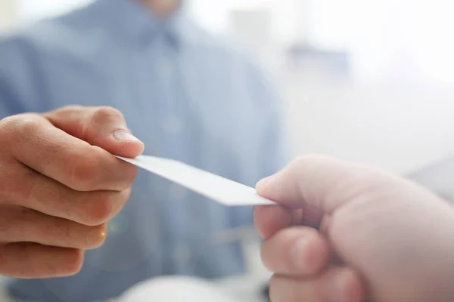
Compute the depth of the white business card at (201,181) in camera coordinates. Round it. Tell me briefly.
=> About 12 inches.
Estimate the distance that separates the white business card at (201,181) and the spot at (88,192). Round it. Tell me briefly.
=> About 3 inches.
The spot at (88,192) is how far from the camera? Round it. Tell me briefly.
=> Approximately 14 inches.
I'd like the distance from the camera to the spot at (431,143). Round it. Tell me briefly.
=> 14 inches from the camera.
